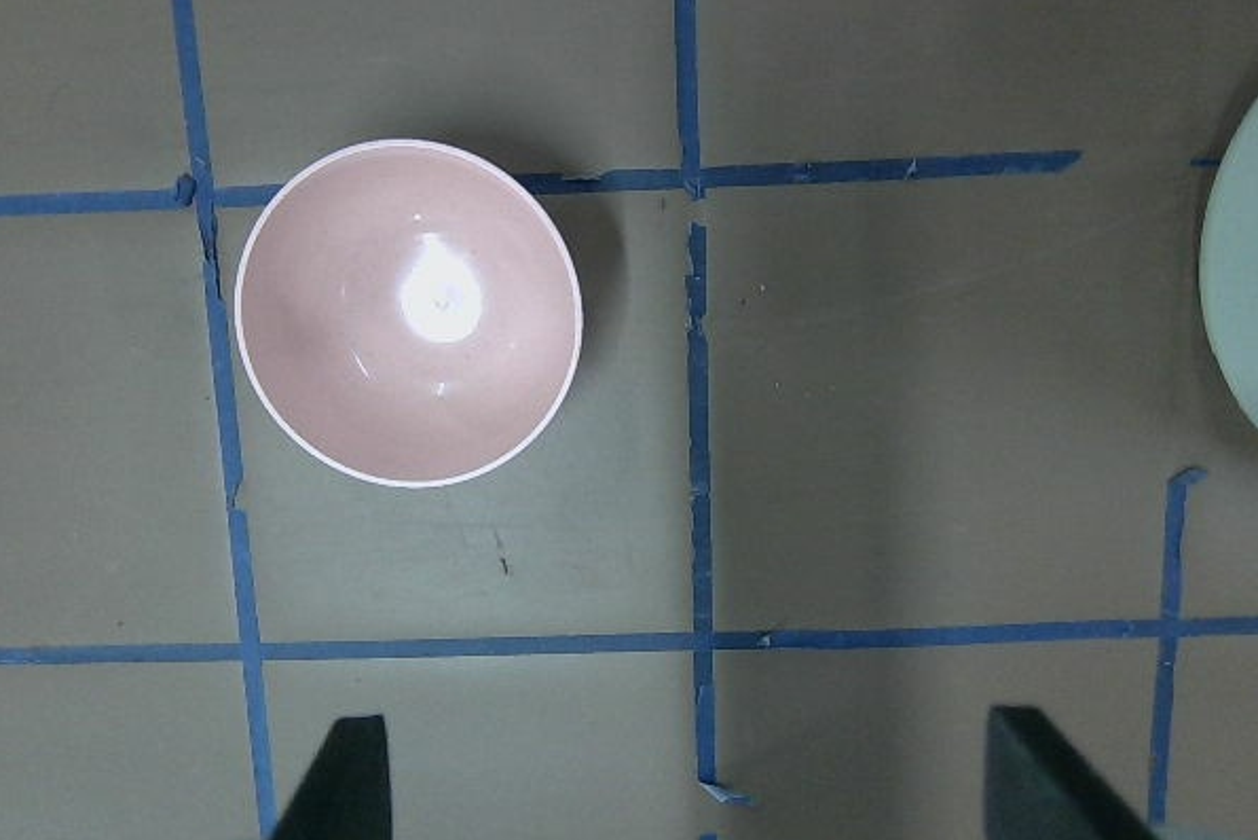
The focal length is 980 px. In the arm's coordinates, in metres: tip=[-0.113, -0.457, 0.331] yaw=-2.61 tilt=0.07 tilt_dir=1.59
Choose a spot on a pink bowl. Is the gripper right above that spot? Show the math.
Pink bowl: pixel (409, 288)
Going straight down, the gripper lands at: (652, 389)
Gap right in the image ~ -0.118 m
Gap up in the image ~ 0.052 m
Image right, in the arm's axes = (cos(yaw), sin(yaw)) = (cos(-2.61), sin(-2.61)) = (-0.862, -0.507)
Image up, in the arm's axes = (-sin(yaw), cos(yaw)) = (0.507, -0.862)
Move = gap right * image right + gap up * image up = -0.118 * (-0.862, -0.507) + 0.052 * (0.507, -0.862) = (0.128, 0.015) m
Target = tip + move = (-0.113, -0.457) + (0.128, 0.015) = (0.015, -0.442) m
Distance to move = sqrt(0.128**2 + 0.015**2) = 0.129 m
Lined up (within 0.02 m)? 0.129 >= 0.02, so no
